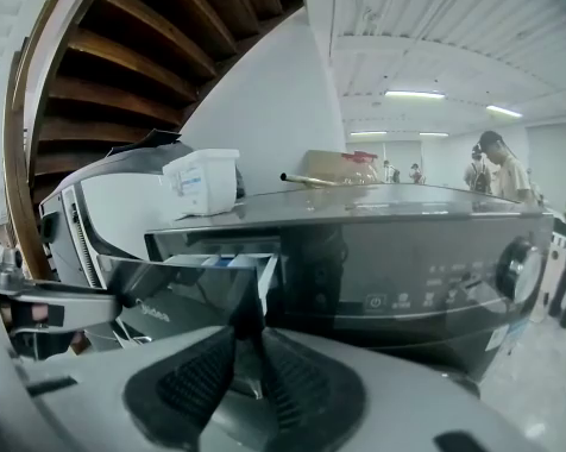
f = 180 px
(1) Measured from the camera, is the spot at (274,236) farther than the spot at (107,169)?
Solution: nope
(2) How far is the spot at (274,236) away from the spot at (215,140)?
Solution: approx. 1.637 m
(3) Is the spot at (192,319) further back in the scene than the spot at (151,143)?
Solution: nope
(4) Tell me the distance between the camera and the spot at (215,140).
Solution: approx. 1.477 m
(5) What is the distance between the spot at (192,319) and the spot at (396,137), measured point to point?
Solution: approx. 5.531 m
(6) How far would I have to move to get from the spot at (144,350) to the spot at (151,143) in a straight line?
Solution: approx. 0.665 m
